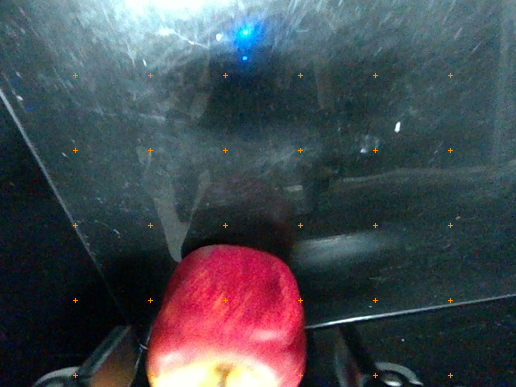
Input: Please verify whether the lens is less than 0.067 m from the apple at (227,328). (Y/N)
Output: N.
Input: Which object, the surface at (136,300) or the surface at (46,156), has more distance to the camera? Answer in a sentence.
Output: Of the pair the surface at (136,300) and the surface at (46,156), the one farther out is the surface at (136,300).
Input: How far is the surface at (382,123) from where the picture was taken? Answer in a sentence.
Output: From the viewpoint of this photo, the surface at (382,123) is 0.153 m away.
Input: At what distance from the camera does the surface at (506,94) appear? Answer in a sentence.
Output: The estimated depth of the surface at (506,94) from the camera is 0.148 m.
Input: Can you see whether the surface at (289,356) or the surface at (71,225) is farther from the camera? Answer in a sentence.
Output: Of the two, the surface at (289,356) and the surface at (71,225), the farther is the surface at (71,225).
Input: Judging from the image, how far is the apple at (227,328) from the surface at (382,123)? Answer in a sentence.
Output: The apple at (227,328) and the surface at (382,123) are 0.107 m apart.
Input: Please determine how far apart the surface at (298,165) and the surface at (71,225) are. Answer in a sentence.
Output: The surface at (298,165) and the surface at (71,225) sit about 0.116 m from each other.
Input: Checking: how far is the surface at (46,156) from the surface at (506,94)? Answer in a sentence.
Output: Taking depth into account, the surface at (46,156) and the surface at (506,94) are 0.203 m apart.
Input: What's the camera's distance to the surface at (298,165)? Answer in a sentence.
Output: By my estimate, the surface at (298,165) is 0.162 m from the camera.
